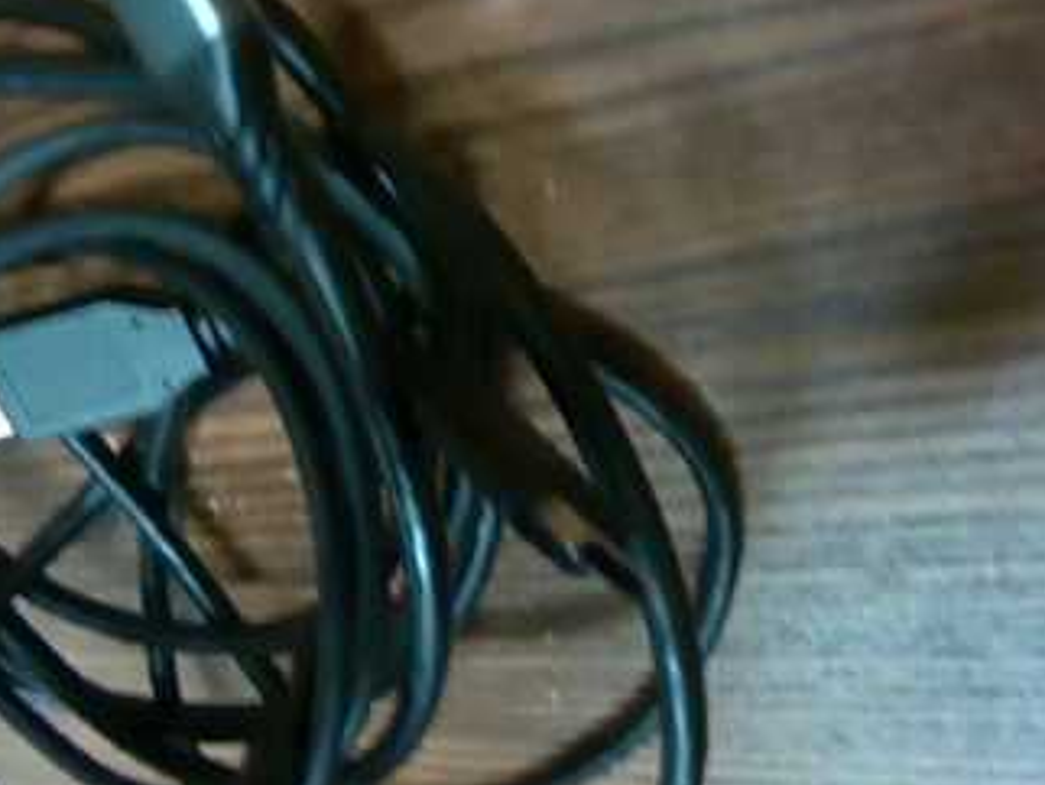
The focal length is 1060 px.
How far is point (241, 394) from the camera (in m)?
0.155
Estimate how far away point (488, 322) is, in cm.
11.5
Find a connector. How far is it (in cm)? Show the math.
Position in the image: (86, 364)
Opposite edges: (33, 319), (65, 431)
Size in pixels = √((65 − 33)² + (431 − 319)²) = 116 px
Real size ≈ 1.4 cm
Depth = focal length × real size ÷ size in pixels = 1060 × 1.4 ÷ 116 = 12.8 cm
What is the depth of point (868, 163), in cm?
10.9
